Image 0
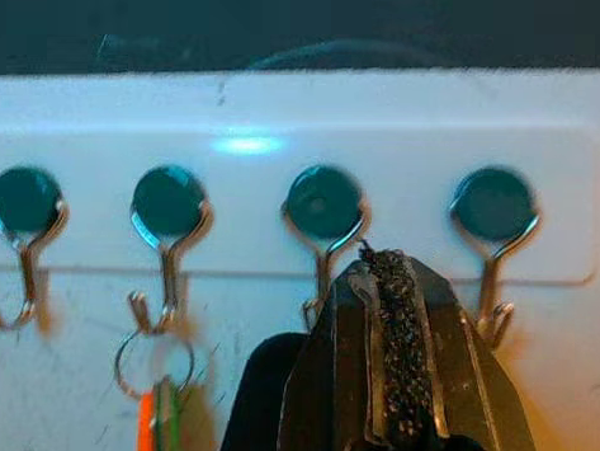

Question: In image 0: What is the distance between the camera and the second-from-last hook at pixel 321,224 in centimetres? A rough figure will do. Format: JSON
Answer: {"value_cm": 13}

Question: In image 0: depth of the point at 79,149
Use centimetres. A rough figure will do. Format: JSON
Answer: {"value_cm": 15}

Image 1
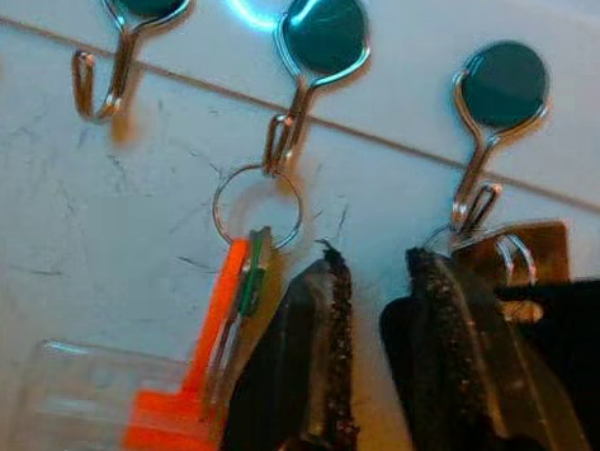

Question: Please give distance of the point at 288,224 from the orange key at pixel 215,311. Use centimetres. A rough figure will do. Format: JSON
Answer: {"value_cm": 3}

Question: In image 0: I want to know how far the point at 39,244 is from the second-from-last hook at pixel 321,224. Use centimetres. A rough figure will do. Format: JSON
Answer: {"value_cm": 8}

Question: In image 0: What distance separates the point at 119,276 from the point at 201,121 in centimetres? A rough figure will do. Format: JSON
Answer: {"value_cm": 5}

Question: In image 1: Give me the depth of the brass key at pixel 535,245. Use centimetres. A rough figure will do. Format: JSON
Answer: {"value_cm": 12}

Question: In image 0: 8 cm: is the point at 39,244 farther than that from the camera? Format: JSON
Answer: {"value": true}

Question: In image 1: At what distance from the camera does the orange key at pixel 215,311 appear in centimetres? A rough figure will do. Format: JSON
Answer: {"value_cm": 13}

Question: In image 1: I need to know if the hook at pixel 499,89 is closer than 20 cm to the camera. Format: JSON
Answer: {"value": true}

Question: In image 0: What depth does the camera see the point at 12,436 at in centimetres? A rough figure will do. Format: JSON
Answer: {"value_cm": 16}

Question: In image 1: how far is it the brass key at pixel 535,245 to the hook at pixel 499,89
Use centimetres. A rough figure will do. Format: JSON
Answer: {"value_cm": 4}

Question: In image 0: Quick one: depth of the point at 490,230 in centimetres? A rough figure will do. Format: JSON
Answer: {"value_cm": 13}

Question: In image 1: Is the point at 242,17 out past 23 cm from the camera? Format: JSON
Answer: {"value": false}

